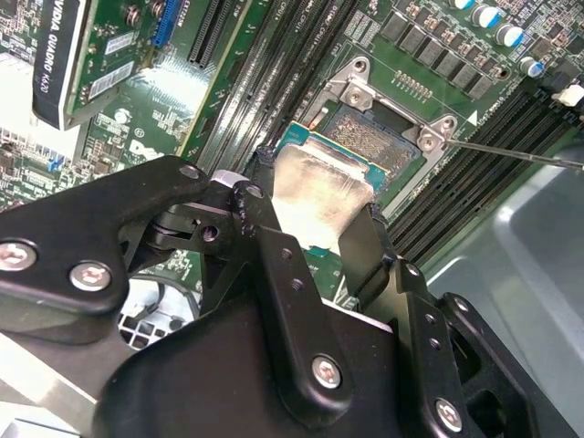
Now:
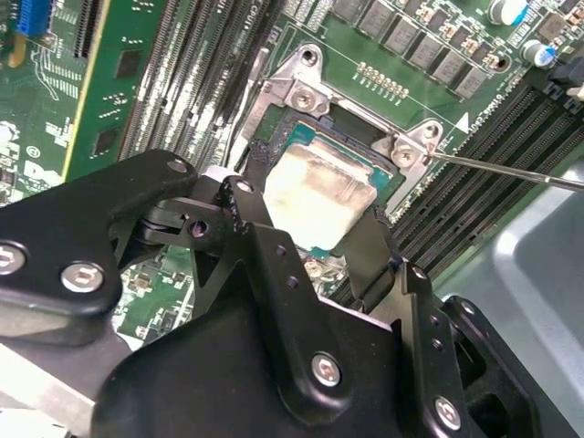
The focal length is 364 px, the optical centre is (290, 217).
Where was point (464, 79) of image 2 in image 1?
[475, 85]
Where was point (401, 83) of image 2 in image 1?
[427, 86]
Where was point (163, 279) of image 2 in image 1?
hidden
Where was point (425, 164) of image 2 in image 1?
[443, 149]
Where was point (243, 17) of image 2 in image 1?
[314, 36]
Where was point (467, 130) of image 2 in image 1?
[476, 123]
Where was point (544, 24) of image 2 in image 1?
[536, 45]
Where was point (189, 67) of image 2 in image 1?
[269, 70]
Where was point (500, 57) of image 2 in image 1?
[502, 69]
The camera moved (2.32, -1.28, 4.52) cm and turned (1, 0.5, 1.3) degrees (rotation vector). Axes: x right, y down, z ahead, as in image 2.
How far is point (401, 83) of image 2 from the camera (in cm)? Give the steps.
Match in image 1: (427, 86)
Lens distortion: small
With the camera's turn undone = (427, 86) rotated by (-1, -0.5, -1.3) degrees = (420, 91)
Parallax in x = 420 - 401 = 19 px
Pixels from centre = 420 - 290 = 130 px
Depth = (focal length · move right - pixels from centre · move ahead) / parallax = (364 · 2.32 - 130 · 4.52) / 19 = (844.48 - 587.6) / 19 = 256.88 / 19 = 13.5 cm
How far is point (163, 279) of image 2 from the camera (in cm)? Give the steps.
Match in image 1: hidden, so can't triangulate
Depth by eye ≈ 19.1 cm
